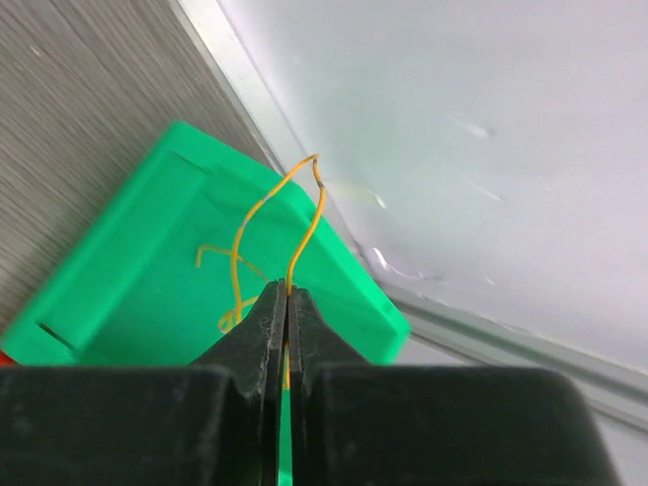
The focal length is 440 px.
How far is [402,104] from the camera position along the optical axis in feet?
0.734

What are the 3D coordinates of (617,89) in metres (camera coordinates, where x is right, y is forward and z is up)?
(0.102, 0.159, 0.054)

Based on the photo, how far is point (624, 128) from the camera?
168 millimetres

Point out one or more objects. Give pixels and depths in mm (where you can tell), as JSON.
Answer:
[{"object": "green bin", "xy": [96, 284], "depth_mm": 172}, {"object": "yellow wire", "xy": [310, 232]}]

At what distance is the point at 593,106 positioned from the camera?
6.63 inches

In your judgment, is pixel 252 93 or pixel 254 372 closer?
pixel 254 372

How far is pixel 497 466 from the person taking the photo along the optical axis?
3.1 cm

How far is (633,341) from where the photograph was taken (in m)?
0.261

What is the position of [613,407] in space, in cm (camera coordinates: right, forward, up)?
(18.5, 29.1, -10.5)

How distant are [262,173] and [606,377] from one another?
0.857ft

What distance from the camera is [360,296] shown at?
24.5cm

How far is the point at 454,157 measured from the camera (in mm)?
231

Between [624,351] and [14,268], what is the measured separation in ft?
1.094

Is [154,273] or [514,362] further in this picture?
[514,362]

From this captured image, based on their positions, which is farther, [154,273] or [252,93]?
[252,93]

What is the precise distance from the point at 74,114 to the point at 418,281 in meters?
0.279

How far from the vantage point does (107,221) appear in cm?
17.7

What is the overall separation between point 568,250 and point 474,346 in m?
0.142
